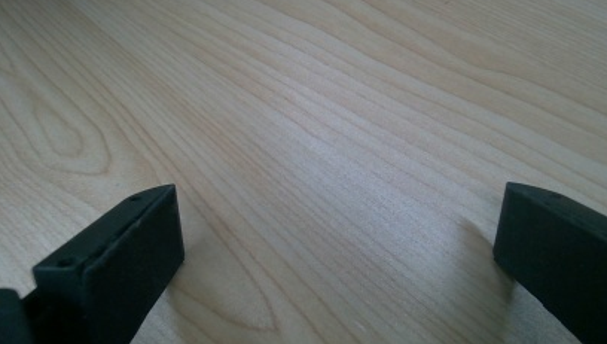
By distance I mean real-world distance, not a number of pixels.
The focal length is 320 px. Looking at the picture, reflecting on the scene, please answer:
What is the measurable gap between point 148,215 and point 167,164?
0.236ft

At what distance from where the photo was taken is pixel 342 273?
11.8cm

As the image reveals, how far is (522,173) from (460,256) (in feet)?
0.160

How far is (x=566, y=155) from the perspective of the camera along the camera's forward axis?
5.49 inches

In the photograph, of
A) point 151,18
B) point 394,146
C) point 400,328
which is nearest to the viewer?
point 400,328

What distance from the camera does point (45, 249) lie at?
0.410 ft

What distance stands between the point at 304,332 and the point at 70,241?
0.256ft

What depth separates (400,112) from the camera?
0.493ft

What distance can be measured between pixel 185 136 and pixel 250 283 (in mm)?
72

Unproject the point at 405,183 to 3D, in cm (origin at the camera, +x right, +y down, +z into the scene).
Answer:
(4.2, 0.5, 13.4)

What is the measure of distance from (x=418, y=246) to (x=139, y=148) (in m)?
0.125

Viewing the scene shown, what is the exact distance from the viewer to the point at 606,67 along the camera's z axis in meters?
0.162

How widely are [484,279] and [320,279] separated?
0.060m

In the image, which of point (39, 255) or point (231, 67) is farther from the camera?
point (231, 67)

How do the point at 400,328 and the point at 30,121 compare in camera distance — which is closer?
the point at 400,328

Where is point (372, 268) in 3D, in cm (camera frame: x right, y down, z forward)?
(2.6, 3.6, 11.9)

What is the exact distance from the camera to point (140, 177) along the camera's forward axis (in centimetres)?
13.7

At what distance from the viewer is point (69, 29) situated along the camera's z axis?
0.179 m

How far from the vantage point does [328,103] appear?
0.502ft

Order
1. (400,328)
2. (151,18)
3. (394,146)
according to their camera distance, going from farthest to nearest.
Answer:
(151,18) > (394,146) > (400,328)

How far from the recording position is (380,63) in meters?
0.165

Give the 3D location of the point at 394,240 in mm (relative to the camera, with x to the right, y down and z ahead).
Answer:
(35, 26, 123)

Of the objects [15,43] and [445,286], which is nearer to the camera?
[445,286]
